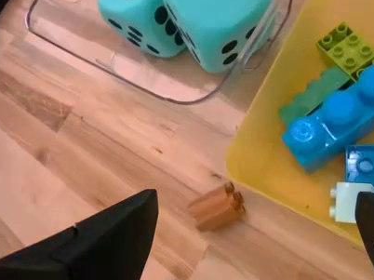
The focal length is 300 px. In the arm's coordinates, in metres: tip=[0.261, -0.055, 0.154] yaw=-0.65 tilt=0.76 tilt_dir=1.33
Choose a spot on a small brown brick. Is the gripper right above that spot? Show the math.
Small brown brick: at (216, 207)
Where the gripper would land: (312, 232)
Error right in the image ≈ -0.077 m
Error up in the image ≈ 0.020 m
Image right, in the arm's axes = (cos(yaw), sin(yaw)) = (cos(-0.65), sin(-0.65)) = (0.796, -0.605)
Image up, in the arm's axes = (-sin(yaw), cos(yaw)) = (0.605, 0.796)
Move = error right × image right + error up × image up = -0.077 × (0.796, -0.605) + 0.020 × (0.605, 0.796) = (-0.049, 0.063) m
Goal = tip + move = (0.261, -0.055) + (-0.049, 0.063) = (0.212, 0.008) m
Length of the move = √((-0.049)² + 0.063²) = 0.080 m
Lined up (within 0.02 m)? 0.080 ≥ 0.02, so no
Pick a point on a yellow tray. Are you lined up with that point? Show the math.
Yellow tray: at (258, 159)
Where the gripper would land: (312, 232)
Error right in the image ≈ -0.041 m
Error up in the image ≈ 0.063 m
Image right, in the arm's axes = (cos(yaw), sin(yaw)) = (cos(-0.65), sin(-0.65)) = (0.796, -0.605)
Image up, in the arm's axes = (-sin(yaw), cos(yaw)) = (0.605, 0.796)
Move = error right × image right + error up × image up = -0.041 × (0.796, -0.605) + 0.063 × (0.605, 0.796) = (0.005, 0.075) m
Goal = tip + move = (0.261, -0.055) + (0.005, 0.075) = (0.266, 0.020) m
Length of the move = √(0.005² + 0.075²) = 0.075 m
Lined up (within 0.02 m)? 0.075 ≥ 0.02, so no
